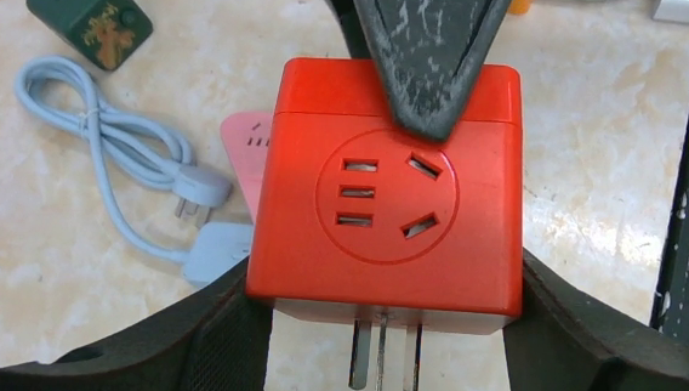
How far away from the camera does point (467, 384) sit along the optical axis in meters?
0.308

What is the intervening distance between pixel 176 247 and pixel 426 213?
301 millimetres

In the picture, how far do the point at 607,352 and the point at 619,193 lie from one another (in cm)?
28.8

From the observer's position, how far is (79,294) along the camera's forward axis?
1.257ft

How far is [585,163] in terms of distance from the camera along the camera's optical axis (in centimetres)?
33.7

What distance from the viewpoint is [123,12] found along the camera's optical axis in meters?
0.422

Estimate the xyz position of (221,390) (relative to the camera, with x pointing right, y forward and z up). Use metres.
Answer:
(-0.021, 0.094, -0.034)

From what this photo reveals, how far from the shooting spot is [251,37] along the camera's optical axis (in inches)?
16.94

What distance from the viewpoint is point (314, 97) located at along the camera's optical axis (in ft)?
0.407

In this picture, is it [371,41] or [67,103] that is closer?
[371,41]

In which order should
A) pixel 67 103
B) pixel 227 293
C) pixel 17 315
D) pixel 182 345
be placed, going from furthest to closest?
pixel 67 103, pixel 17 315, pixel 227 293, pixel 182 345

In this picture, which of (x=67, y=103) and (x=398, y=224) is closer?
(x=398, y=224)

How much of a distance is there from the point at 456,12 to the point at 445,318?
6.6 cm

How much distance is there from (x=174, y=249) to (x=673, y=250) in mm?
330

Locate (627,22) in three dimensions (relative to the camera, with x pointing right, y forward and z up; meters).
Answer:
(0.208, 0.365, 0.127)

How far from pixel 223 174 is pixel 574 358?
1.093ft

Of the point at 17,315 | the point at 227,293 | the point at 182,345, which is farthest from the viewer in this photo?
the point at 17,315

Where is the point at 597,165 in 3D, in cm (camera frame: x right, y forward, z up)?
(16.9, 33.5, 2.0)

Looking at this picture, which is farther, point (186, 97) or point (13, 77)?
point (13, 77)

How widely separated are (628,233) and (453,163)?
25.7 centimetres

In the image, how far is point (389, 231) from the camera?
111 mm

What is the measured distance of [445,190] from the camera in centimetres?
11.2

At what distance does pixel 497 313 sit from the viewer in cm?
10.4
